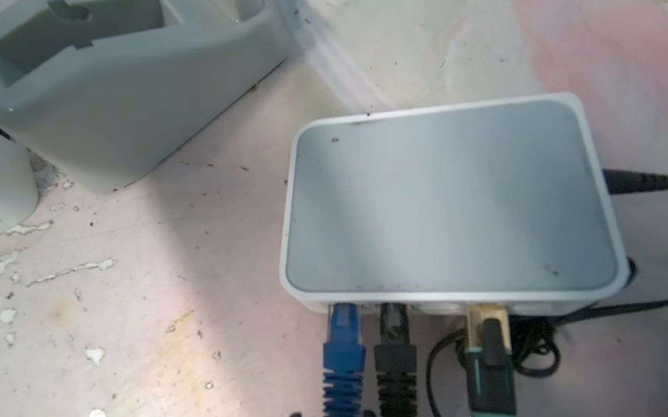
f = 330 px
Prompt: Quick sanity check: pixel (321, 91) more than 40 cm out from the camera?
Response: No

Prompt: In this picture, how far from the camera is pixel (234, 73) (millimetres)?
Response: 160 mm, roughly.

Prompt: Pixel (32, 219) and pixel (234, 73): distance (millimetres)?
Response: Best guess: 120 mm.

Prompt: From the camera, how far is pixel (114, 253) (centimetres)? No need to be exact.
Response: Its depth is about 15 cm.

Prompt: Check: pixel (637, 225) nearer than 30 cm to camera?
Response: Yes

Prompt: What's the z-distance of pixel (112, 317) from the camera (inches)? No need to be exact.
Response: Around 5 in.

